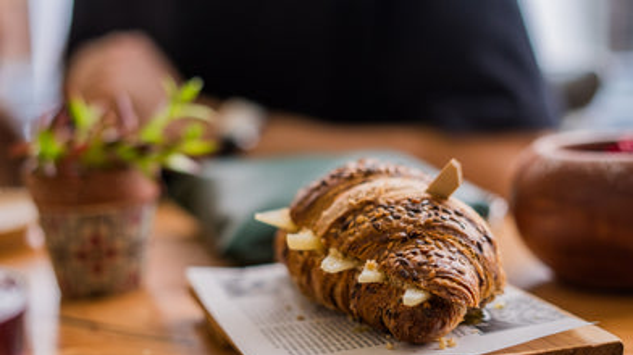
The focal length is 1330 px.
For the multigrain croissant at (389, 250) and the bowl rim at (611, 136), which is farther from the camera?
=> the bowl rim
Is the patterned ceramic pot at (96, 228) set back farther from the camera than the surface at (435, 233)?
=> yep
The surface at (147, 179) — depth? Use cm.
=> 75.8 cm
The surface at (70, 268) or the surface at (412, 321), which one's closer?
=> the surface at (412, 321)
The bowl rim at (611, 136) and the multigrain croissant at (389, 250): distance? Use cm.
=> 21.9 cm
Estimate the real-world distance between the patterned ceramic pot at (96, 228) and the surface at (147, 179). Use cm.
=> 4.1 cm
